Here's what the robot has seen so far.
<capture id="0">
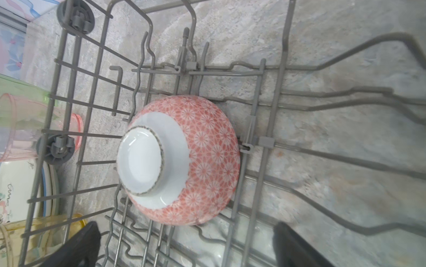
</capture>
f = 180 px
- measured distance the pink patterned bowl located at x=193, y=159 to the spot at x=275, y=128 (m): 0.073
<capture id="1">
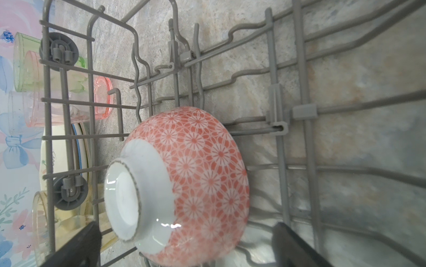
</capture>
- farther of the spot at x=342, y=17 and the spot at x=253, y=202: spot at x=253, y=202
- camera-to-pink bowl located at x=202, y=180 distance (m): 0.098
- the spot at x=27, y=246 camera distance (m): 0.471
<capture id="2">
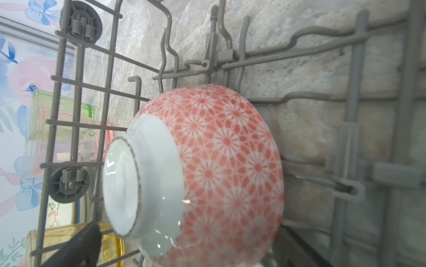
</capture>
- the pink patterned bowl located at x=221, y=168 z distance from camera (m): 0.072
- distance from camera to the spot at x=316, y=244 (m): 0.098
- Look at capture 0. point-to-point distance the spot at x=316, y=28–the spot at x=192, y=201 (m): 0.152
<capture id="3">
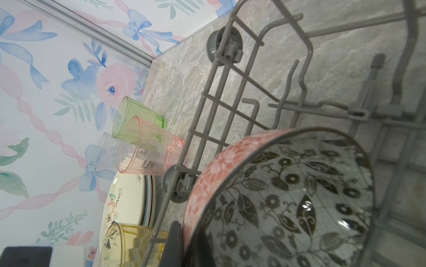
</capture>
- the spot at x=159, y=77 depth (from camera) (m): 0.482
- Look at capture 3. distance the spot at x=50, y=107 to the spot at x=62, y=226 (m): 0.340
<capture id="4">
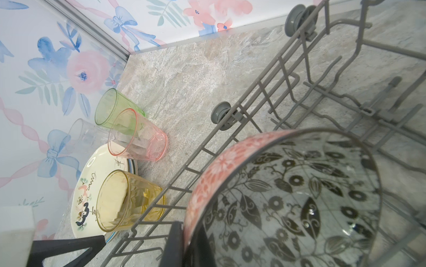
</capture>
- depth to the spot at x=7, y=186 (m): 0.424
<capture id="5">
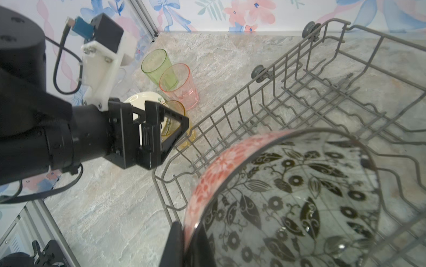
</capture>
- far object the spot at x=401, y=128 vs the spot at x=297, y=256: spot at x=401, y=128
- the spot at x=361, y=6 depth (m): 0.421
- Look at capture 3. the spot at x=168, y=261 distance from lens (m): 0.060
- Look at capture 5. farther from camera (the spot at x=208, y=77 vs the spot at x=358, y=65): spot at x=208, y=77
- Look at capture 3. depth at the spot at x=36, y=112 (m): 0.439
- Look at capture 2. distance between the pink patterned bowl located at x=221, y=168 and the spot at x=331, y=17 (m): 0.091
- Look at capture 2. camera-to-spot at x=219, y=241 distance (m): 0.072
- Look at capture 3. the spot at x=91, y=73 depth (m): 0.523
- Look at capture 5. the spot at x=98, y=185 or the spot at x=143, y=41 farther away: spot at x=143, y=41
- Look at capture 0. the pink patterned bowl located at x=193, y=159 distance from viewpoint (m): 0.126
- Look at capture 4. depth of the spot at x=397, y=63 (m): 0.225
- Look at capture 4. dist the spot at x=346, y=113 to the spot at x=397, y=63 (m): 0.066
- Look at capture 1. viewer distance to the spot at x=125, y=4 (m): 0.218
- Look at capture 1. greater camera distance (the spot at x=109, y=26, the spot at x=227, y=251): spot at x=109, y=26
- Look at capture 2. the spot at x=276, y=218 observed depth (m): 0.083
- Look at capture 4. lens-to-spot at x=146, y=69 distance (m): 0.496
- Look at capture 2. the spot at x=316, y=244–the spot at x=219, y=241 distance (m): 0.055
